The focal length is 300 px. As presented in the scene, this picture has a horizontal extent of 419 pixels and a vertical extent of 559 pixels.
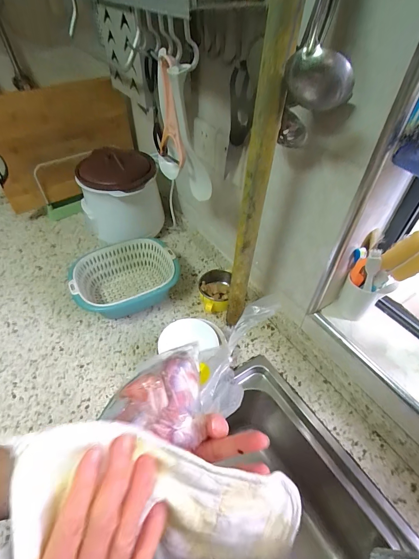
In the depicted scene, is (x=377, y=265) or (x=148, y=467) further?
(x=377, y=265)

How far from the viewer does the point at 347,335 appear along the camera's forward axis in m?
0.56

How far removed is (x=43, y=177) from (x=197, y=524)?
0.91 meters

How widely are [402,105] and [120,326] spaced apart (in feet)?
2.01

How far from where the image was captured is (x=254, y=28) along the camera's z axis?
40.8 cm

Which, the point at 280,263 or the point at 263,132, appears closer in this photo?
the point at 263,132

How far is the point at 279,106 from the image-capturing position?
1.108ft

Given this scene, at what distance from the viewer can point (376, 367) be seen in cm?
52.6

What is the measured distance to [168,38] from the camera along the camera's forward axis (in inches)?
16.37

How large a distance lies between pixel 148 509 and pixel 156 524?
15 millimetres

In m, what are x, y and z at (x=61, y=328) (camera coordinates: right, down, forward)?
(-0.331, 0.111, 0.676)

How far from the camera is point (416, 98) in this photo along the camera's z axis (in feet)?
1.03

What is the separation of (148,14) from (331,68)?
0.995 ft

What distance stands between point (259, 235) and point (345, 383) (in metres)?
0.33

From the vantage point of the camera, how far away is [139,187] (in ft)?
2.40

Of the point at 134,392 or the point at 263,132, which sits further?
the point at 263,132

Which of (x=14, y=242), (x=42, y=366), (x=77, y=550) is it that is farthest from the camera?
(x=14, y=242)

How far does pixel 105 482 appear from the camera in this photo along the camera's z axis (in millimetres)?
216

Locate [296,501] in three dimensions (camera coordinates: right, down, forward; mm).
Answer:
(75, 190, 259)

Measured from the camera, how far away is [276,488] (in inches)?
9.80

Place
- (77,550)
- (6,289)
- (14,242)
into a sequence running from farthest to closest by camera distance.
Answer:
(14,242), (6,289), (77,550)

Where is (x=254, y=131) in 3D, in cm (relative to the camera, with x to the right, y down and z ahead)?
(5.5, -17.9, 36.5)

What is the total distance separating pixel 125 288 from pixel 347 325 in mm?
504
